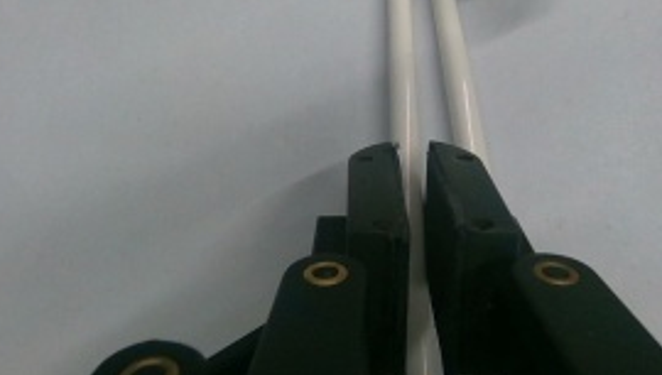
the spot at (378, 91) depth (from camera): 0.126 m.
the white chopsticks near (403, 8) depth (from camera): 0.134 m.
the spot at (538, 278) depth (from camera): 0.069 m.
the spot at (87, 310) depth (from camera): 0.110 m.
